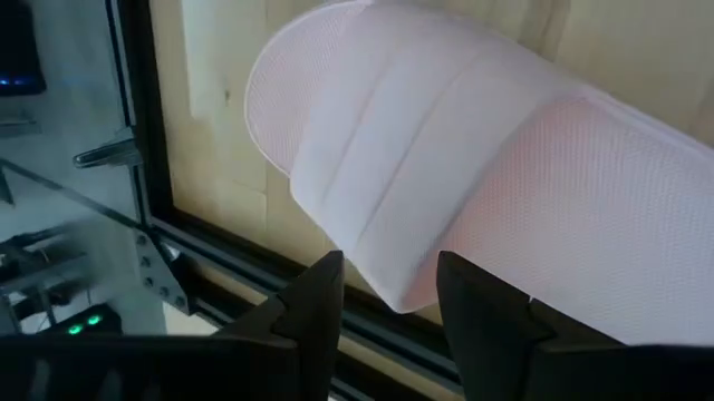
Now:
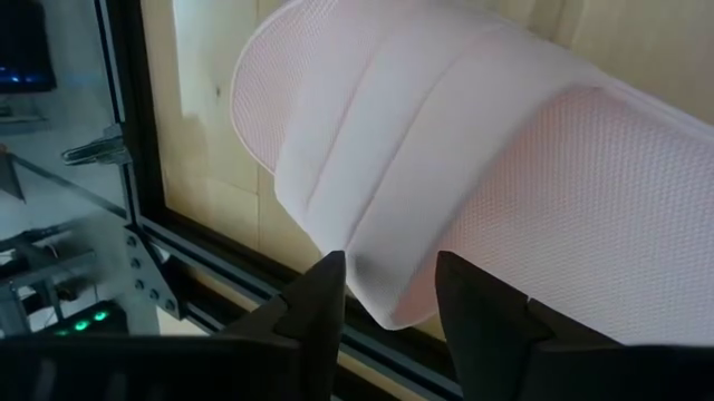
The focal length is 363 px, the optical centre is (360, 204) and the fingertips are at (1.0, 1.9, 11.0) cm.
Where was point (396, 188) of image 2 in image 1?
[406, 184]
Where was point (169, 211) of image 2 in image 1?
[177, 210]
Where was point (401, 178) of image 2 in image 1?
[410, 175]
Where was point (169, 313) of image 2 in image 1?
[178, 309]
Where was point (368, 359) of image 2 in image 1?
[371, 343]
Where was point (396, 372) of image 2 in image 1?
[396, 353]
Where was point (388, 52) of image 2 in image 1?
[402, 63]
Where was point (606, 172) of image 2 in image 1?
[596, 174]
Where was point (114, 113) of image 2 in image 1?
[124, 116]
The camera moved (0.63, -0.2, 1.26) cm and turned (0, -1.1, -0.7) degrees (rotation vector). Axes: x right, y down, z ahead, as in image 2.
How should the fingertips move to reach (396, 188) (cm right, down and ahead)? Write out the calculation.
Same point in image 1: (406, 184)
Lens distortion: small
With the camera's turn undone = (406, 184) rotated by (0, 1.1, 0.7) degrees = (413, 185)
Shift in x = 413 - 396 = 17 px
Pixels from centre = 413 - 360 = 53 px
Depth = (focal length * move right - pixels from centre * move ahead) / shift = (363 * 0.63 - 53 * 1.26) / 17 = (228.69 - 66.78) / 17 = 161.91 / 17 = 9.5 cm
Right of the camera = (x - centre x) * depth / focal length = (396 - 360) * 9.5 / 363 = 0.9 cm
Down from the camera = (y - centre y) * depth / focal length = (188 - 204) * 9.5 / 363 = -0.4 cm
From the fingertips = (right, down, depth) - fingertips = (0.9, -0.4, 9.5) - (1.0, 1.9, 11.0) = (-0.1, -2.3, -1.5) cm
Would closing now pinch that exact spot? no
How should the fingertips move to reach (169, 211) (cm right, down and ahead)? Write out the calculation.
Same point in image 1: (177, 210)
Lens distortion: small
With the camera's turn undone = (177, 210) rotated by (0, 1.1, 0.7) degrees = (186, 208)
Shift in x = 186 - 169 = 17 px
Pixels from centre = 186 - 360 = -174 px
Depth = (focal length * move right - pixels from centre * move ahead) / shift = (363 * 0.63 - (-174) * 1.26) / 17 = (228.69 - (-219.24)) / 17 = 447.93 / 17 = 26.3 cm
Right of the camera = (x - centre x) * depth / focal length = (169 - 360) * 26.3 / 363 = -13.8 cm
Down from the camera = (y - centre y) * depth / focal length = (211 - 204) * 26.3 / 363 = 0.5 cm
From the fingertips = (right, down, depth) - fingertips = (-13.8, 0.5, 26.3) - (1.0, 1.9, 11.0) = (-14.8, -1.4, 15.3) cm
Would closing now pinch that exact spot? no
